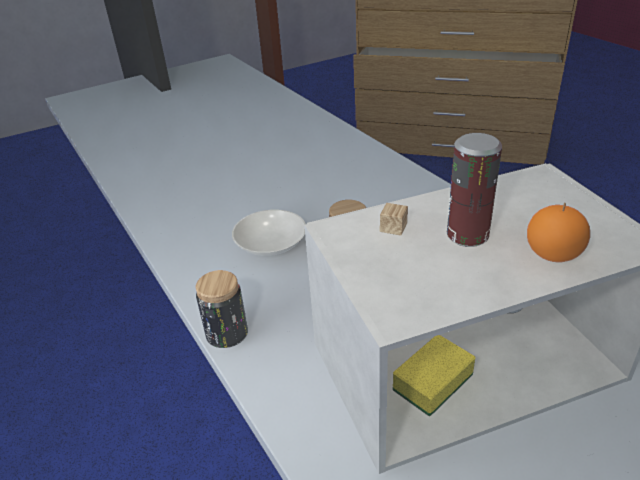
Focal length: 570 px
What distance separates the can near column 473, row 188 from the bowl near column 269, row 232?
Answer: approx. 57.2 cm
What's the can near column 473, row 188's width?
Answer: approx. 5.0 cm
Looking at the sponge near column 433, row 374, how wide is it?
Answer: approx. 7.4 cm
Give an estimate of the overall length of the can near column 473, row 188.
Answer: approx. 13.9 cm
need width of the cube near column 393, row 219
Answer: approx. 3.3 cm
